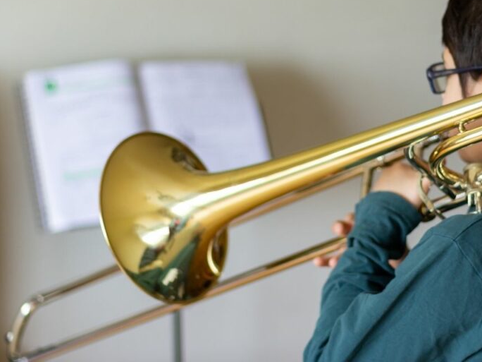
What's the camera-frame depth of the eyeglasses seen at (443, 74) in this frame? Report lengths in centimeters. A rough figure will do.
161 cm
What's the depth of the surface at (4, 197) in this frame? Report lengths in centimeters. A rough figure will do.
231 cm
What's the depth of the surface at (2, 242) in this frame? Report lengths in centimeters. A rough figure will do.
232 cm
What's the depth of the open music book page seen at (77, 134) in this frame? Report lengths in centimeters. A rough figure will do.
213 cm
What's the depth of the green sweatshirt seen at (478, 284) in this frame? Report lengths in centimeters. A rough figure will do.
144 cm
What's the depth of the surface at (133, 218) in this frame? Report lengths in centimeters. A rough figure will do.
173 cm
